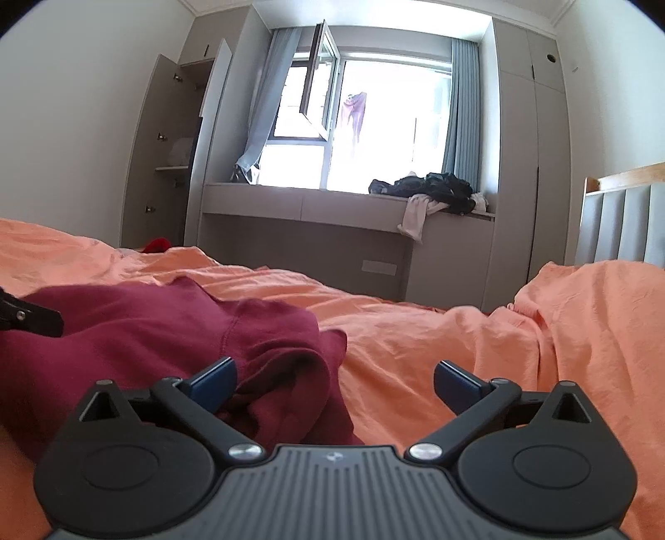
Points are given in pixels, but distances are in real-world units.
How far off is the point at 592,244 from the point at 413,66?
217.6 cm

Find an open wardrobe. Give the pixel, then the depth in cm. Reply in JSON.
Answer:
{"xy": [166, 158], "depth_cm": 198.2}

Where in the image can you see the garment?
[166,332]

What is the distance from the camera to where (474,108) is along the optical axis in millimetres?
1891

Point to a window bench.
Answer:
(312,200)

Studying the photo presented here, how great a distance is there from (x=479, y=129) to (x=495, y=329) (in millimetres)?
2192

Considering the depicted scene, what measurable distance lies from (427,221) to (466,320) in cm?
138.5

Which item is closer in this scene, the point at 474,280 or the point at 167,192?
the point at 474,280

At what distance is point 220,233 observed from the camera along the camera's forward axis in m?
2.114

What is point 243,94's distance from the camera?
1987 mm

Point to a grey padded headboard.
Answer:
(619, 224)

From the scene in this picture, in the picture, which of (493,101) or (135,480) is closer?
(135,480)

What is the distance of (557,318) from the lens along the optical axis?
1.343 ft

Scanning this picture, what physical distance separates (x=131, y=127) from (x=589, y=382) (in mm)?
2476

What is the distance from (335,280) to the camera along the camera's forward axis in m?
2.335

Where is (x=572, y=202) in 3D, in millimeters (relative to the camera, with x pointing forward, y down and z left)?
(1449, -543, -1489)

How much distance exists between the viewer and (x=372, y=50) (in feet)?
6.727

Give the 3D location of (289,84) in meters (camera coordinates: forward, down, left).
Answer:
(2.248, -1.799, 0.411)

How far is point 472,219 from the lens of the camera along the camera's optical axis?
1.615 metres

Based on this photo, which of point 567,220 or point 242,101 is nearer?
point 567,220

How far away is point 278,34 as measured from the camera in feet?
6.615
